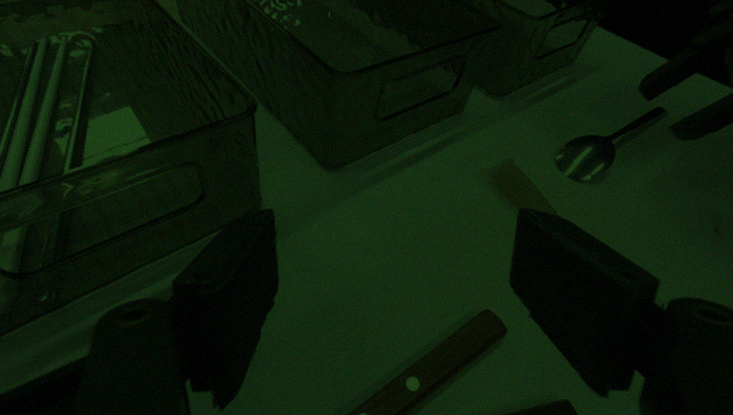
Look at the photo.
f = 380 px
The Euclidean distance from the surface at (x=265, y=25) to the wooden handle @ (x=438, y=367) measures 227 millimetres.
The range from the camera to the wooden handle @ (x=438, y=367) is 178 millimetres.
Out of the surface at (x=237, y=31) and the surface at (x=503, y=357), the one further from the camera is the surface at (x=237, y=31).
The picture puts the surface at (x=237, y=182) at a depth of 199 millimetres.
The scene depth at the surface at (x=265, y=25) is 241 millimetres.
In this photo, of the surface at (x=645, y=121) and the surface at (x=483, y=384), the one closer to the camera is the surface at (x=483, y=384).
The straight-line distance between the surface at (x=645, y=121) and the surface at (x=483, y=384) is 307 millimetres.
